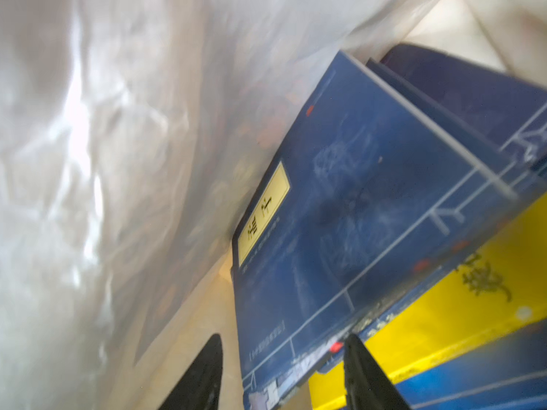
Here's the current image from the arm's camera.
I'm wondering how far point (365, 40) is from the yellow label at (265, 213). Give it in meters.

0.127 meters

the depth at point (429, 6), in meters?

0.163 meters

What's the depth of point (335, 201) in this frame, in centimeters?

13.1 centimeters

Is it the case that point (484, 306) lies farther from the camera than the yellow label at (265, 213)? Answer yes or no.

no

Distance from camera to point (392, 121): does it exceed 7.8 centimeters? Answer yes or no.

yes

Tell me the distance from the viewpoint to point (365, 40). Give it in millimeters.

152 millimeters

